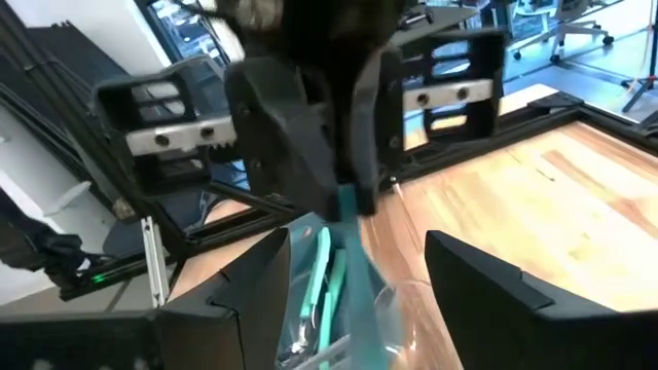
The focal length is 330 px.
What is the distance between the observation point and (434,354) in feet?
1.023

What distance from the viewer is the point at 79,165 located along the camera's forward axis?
2.463m

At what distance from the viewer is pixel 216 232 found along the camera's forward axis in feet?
2.101

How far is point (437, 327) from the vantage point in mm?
333

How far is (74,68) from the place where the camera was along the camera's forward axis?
238.3 cm

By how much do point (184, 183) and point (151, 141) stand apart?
26 millimetres

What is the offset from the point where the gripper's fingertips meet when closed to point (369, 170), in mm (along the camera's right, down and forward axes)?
(0, -23, -9)

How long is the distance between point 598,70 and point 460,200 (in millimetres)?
2715

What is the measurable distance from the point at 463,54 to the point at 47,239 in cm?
75.8

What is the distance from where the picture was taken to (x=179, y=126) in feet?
0.484

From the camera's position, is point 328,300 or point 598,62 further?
point 598,62

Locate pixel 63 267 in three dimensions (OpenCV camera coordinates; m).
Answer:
(-0.525, 0.160, 0.633)

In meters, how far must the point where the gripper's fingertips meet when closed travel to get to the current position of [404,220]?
0.391

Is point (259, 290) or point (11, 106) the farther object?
point (11, 106)

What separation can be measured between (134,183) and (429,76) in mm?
153

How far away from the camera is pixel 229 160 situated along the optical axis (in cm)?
16.1

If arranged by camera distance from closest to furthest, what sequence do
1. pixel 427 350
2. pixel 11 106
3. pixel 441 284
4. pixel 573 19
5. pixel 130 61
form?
pixel 441 284 → pixel 427 350 → pixel 11 106 → pixel 573 19 → pixel 130 61

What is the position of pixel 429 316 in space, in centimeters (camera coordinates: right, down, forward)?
(9.8, 13.8, 34.7)

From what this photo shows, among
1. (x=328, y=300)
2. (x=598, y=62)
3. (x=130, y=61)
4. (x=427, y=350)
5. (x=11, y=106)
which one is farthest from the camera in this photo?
(x=130, y=61)

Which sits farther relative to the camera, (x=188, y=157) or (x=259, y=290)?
(x=188, y=157)

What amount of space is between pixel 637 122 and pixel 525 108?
0.167m

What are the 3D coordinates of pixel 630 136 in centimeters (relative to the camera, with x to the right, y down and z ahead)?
(39.1, -6.4, 43.6)

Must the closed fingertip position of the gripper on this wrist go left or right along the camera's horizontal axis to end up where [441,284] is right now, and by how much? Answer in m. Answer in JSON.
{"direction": "right", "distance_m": 0.019}

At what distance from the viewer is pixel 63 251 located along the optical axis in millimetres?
627

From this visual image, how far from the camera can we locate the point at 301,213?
22.98 inches

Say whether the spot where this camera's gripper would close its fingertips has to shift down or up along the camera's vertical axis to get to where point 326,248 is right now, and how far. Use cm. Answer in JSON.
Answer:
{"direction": "down", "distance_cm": 6.4}

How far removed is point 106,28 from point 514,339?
3.622 meters
